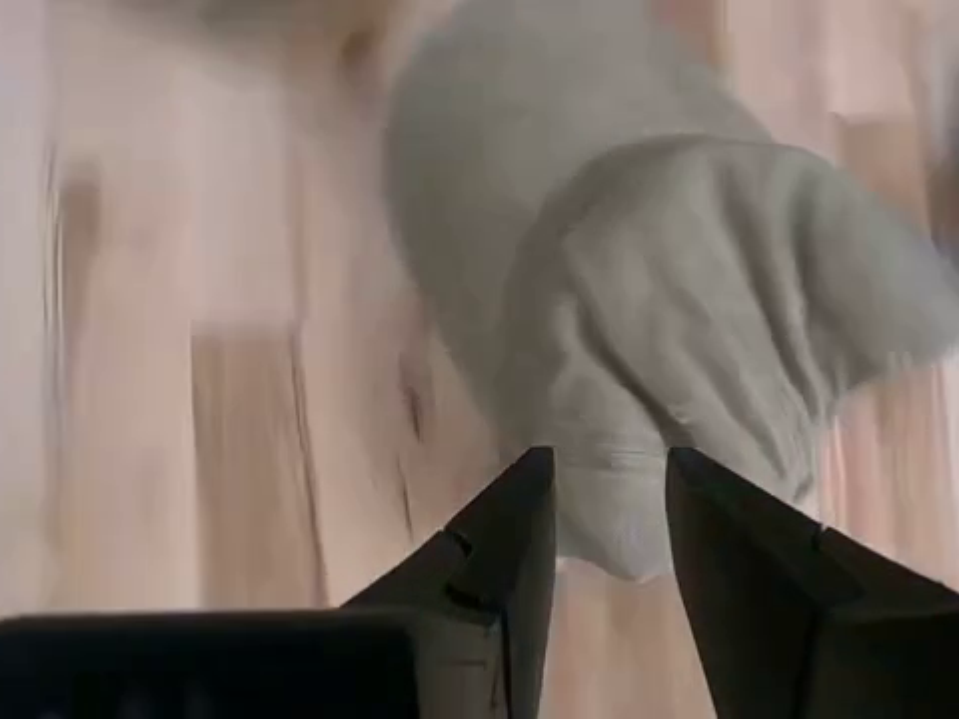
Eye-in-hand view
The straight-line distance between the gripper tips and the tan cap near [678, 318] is 10.5 cm.
